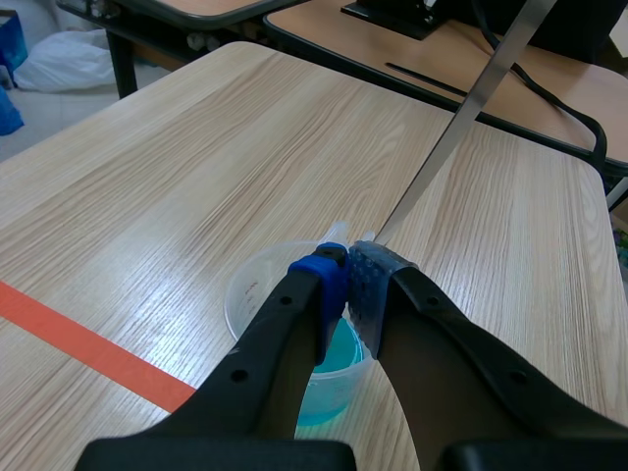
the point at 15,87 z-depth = 1.840 m
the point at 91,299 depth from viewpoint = 0.291 m
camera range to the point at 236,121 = 0.486 m
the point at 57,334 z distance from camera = 0.268 m
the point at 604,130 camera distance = 0.650 m
